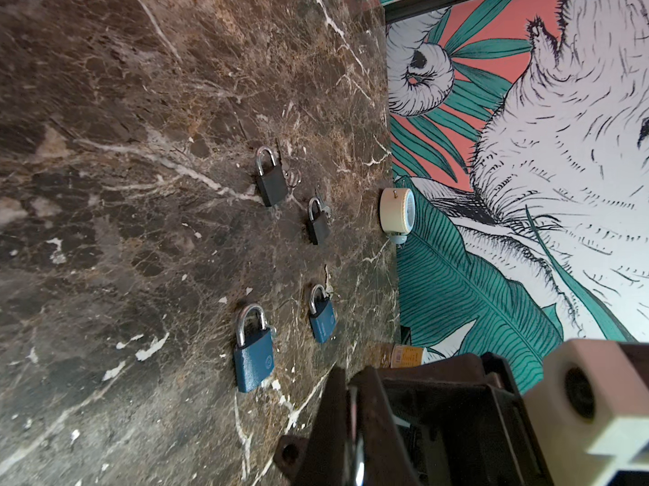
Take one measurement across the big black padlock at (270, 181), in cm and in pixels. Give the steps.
Physical size: about 5.2 cm
Opposite edges: (261, 147), (277, 203)
Size in pixels = sqrt((277 - 261)^2 + (203 - 147)^2) = 58 px
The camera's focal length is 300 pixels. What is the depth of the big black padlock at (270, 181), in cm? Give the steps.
Depth = focal length * physical size / size in pixels = 300 * 5.2 / 58 = 26.9 cm
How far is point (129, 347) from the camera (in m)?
0.18
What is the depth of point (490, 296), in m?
0.69
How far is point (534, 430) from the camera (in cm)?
16.9
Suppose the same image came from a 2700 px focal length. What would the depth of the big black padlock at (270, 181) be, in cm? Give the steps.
Depth = focal length * physical size / size in pixels = 2700 * 5.2 / 58 = 242.1 cm
